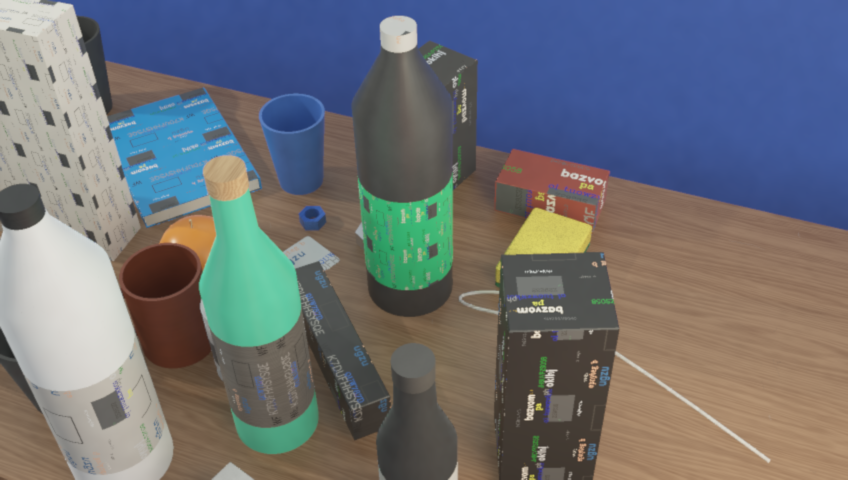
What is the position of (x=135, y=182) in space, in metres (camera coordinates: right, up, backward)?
(-0.328, 0.065, -1.131)

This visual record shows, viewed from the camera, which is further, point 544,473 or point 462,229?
point 462,229

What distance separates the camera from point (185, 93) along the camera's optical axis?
1.252 metres

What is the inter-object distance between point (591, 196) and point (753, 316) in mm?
205

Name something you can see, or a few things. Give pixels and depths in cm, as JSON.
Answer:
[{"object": "bottle", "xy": [77, 345], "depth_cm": 72.2}]

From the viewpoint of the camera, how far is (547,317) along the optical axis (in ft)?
2.367

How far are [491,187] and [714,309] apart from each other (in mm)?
287

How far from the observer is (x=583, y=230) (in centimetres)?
104.3

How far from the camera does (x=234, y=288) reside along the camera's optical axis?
0.751 meters

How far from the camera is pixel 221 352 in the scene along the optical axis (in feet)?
2.642

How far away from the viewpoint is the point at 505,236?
1.081 meters

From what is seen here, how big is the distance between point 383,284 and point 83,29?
1.771 feet

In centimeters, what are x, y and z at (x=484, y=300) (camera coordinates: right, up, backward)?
(6.2, -6.2, -101.5)

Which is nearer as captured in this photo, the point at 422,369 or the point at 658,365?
the point at 422,369

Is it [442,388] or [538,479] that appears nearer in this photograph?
[538,479]

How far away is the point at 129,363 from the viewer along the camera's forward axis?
30.58 inches

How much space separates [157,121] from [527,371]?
2.172 ft

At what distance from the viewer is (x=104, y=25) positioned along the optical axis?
5.162 feet
